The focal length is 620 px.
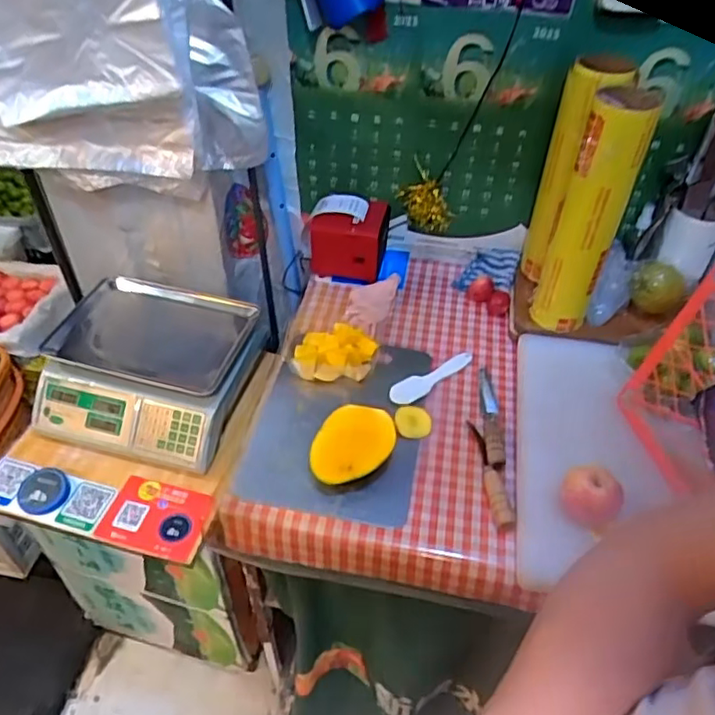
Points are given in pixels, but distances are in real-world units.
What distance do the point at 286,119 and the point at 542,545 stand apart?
2.589ft

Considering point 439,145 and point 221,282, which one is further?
point 221,282

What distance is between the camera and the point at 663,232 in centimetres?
103.0

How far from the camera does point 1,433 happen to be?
1347mm

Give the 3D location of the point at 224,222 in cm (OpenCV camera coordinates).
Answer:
(-25.9, -26.2, 120.2)

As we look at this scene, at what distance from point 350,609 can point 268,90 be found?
32.91 inches

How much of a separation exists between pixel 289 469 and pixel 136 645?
874 millimetres

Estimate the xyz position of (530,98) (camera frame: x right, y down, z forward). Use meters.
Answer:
(0.274, -0.410, 0.979)

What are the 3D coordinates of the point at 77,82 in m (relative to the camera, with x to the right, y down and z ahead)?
(-0.396, -0.389, 0.876)

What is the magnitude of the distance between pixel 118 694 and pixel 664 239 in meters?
1.44

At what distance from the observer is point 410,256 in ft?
4.04

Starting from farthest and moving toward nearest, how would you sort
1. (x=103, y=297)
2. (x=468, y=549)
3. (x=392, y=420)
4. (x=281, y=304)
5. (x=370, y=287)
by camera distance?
1. (x=281, y=304)
2. (x=103, y=297)
3. (x=370, y=287)
4. (x=392, y=420)
5. (x=468, y=549)

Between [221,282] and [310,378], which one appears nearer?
[310,378]

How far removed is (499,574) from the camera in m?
0.76

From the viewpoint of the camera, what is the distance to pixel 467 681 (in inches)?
39.69

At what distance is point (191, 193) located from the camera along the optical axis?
3.412 ft

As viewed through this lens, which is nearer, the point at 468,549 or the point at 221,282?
the point at 468,549

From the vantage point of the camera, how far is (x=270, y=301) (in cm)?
138.7

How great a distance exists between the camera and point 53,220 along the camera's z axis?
1.20m

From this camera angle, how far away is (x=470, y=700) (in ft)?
3.35

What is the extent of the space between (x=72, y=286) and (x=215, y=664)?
2.899 ft

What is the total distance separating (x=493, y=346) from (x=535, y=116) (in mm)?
376

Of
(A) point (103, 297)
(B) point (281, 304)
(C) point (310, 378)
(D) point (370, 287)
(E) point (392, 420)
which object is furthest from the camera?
(B) point (281, 304)
